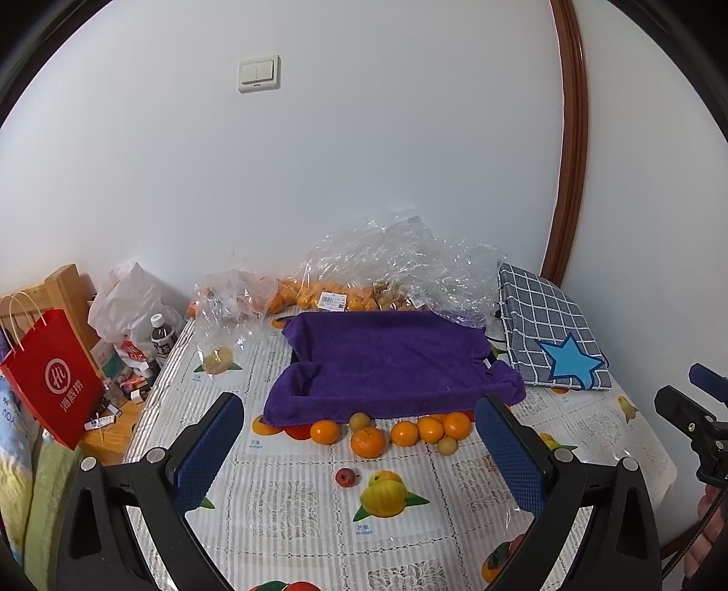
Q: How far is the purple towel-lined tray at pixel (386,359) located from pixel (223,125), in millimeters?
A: ~594 mm
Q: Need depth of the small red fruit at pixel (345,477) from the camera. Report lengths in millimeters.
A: ~278 mm
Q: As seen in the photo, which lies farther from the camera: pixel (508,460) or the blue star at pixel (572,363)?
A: the blue star at pixel (572,363)
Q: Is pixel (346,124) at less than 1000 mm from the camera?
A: yes
